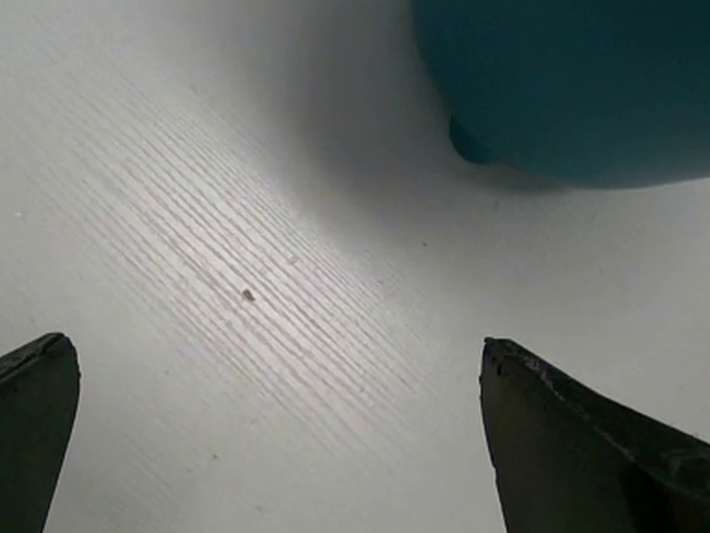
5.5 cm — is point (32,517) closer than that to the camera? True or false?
False.
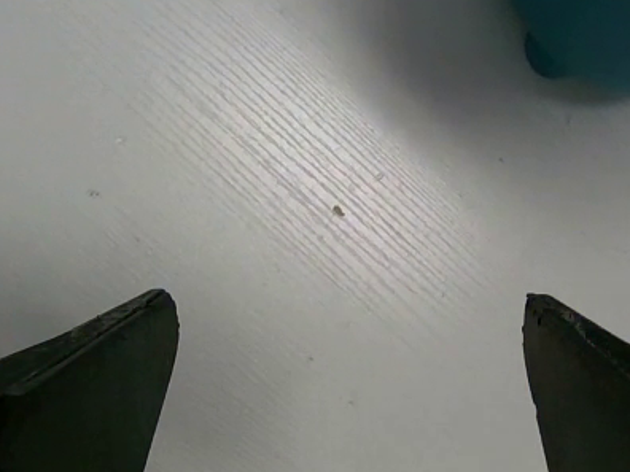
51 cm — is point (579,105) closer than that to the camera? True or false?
True.
